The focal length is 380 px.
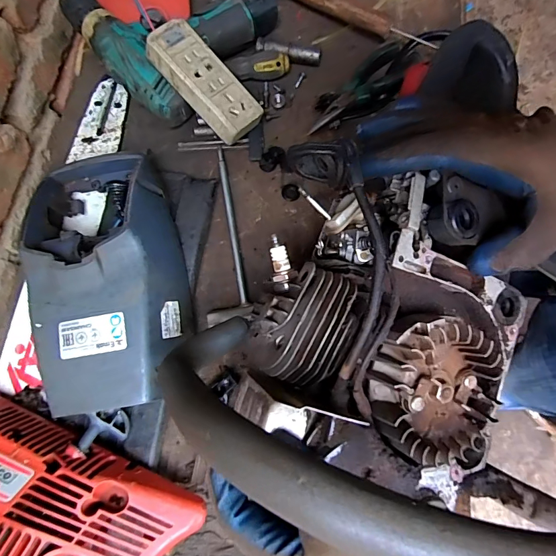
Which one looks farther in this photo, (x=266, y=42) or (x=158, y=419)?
(x=266, y=42)

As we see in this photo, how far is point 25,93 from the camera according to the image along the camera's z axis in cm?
49.2

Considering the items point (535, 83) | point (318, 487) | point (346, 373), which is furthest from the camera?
point (535, 83)

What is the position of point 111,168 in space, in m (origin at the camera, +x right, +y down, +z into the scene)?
(-0.175, -0.115, 0.402)

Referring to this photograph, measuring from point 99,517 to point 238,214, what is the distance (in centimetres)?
29.8

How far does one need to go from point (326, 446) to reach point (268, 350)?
0.067 meters

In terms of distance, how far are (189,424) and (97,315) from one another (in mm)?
180

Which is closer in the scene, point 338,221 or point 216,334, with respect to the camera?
point 338,221

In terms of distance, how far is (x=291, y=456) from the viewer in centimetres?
14.7

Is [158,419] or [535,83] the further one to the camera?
[535,83]

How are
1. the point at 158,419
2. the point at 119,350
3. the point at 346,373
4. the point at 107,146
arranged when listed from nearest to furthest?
the point at 346,373 < the point at 119,350 < the point at 158,419 < the point at 107,146

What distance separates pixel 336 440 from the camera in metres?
0.223

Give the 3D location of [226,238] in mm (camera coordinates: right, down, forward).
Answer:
(-56, -43, 415)

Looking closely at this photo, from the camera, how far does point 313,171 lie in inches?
10.17

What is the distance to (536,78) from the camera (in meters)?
1.181

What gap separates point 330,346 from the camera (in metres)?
0.240

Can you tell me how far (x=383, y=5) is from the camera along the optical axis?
1.533 ft

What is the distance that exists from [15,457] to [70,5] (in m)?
0.445

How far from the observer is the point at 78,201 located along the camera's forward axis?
0.403 meters

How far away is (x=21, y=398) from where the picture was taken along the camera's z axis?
14.05 inches

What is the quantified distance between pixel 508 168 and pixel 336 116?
9.55 inches

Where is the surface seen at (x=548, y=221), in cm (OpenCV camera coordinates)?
(15.5, -3.2, 22.0)

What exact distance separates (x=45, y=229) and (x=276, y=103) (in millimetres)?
282
